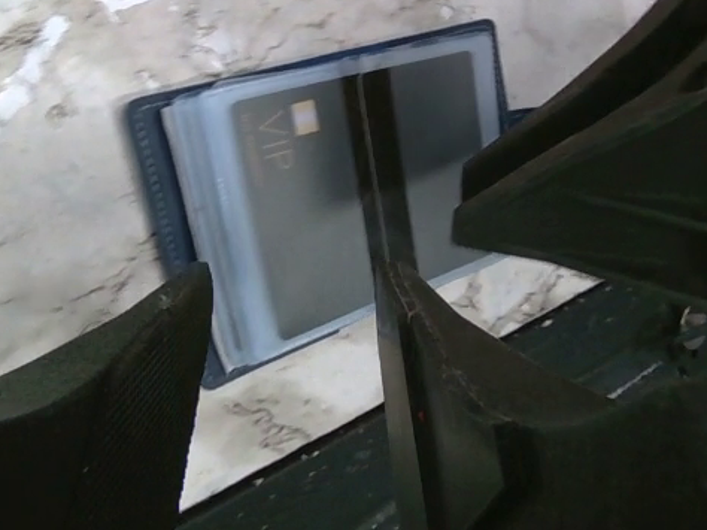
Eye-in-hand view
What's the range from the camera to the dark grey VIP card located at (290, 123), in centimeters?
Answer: 22.0 cm
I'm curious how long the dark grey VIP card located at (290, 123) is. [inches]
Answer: 3.3 in
